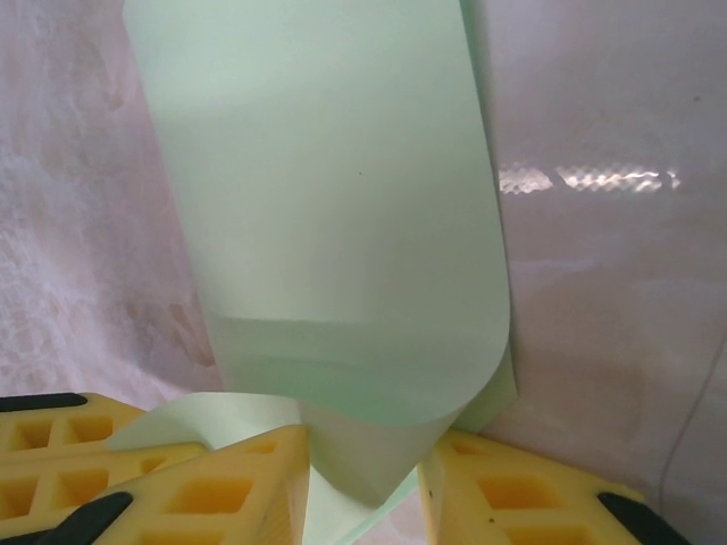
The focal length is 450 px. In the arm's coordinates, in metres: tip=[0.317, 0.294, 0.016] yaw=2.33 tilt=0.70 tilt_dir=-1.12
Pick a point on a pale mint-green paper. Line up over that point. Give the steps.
Pale mint-green paper: at (319, 122)
Spot straight below the gripper: (366, 446)
Gap right in the image ≈ -0.015 m
Gap up in the image ≈ 0.065 m
Image right, in the arm's axes = (cos(yaw), sin(yaw)) = (cos(2.33), sin(2.33)) = (-0.688, 0.725)
Image up, in the arm's axes = (-sin(yaw), cos(yaw)) = (-0.725, -0.688)
Move = gap right × image right + gap up × image up = -0.015 × (-0.688, 0.725) + 0.065 × (-0.725, -0.688) = (-0.037, -0.056) m
Target = tip + move = (0.317, 0.294) + (-0.037, -0.056) = (0.280, 0.238) m
Length of the move = √((-0.037)² + (-0.056)²) = 0.067 m
Already lined up (within 0.02 m)? 0.067 ≥ 0.02, so no
